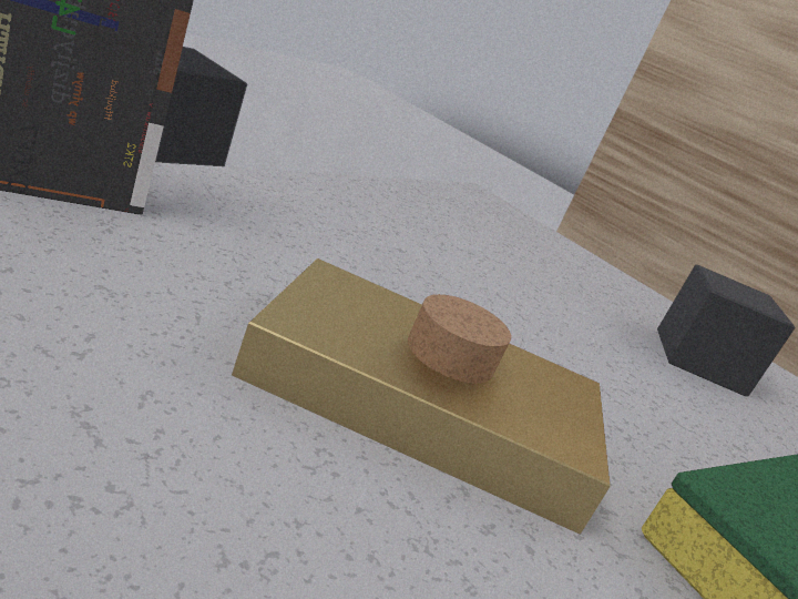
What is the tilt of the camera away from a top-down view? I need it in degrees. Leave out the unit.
67

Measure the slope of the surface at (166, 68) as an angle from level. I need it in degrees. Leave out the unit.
90

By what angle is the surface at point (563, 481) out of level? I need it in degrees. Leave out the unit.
90

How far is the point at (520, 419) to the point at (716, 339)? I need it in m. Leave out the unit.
0.20

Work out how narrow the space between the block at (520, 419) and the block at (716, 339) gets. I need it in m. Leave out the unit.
0.13

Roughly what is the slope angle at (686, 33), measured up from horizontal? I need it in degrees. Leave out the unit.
90

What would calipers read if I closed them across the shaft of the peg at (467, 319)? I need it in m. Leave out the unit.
0.03

